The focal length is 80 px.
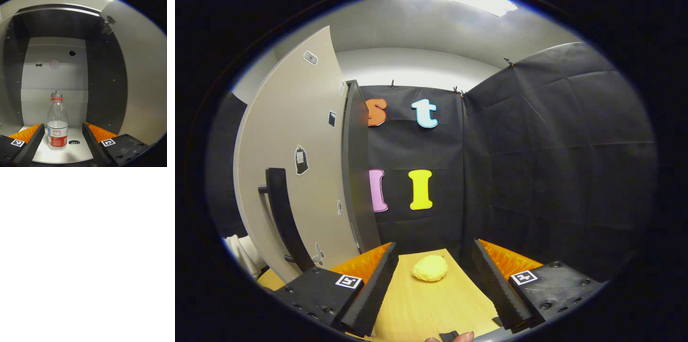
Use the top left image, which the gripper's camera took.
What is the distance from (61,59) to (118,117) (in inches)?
15.41

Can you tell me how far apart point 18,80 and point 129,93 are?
1.375 feet

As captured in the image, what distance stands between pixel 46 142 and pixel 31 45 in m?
0.568

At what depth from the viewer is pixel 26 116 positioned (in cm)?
29.9

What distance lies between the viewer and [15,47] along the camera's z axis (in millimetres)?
208

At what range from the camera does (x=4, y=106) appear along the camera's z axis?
0.157 meters

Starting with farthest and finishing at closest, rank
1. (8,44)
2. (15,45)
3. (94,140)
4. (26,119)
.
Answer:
(26,119)
(15,45)
(8,44)
(94,140)

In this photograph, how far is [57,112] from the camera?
0.632 ft

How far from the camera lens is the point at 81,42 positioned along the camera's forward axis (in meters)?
0.462

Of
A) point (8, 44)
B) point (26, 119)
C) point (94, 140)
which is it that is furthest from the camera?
point (26, 119)

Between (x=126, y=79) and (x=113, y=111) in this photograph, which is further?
(x=113, y=111)

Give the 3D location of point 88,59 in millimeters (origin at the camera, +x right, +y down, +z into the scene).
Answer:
(31, -153, 437)

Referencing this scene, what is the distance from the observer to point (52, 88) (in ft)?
1.191

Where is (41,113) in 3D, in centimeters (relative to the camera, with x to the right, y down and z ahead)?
(-20.0, 17.5, 32.9)

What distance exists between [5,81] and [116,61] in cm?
36.5

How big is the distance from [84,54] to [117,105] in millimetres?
370

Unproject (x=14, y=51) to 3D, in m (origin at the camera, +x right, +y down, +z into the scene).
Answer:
(-0.264, -0.156, 0.210)

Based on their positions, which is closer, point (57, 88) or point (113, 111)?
point (113, 111)

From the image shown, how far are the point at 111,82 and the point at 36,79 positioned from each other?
1.078 ft

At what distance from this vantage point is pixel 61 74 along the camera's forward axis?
0.387 m

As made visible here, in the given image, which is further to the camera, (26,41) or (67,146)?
(26,41)

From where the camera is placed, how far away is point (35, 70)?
342mm

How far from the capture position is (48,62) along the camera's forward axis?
0.372 meters
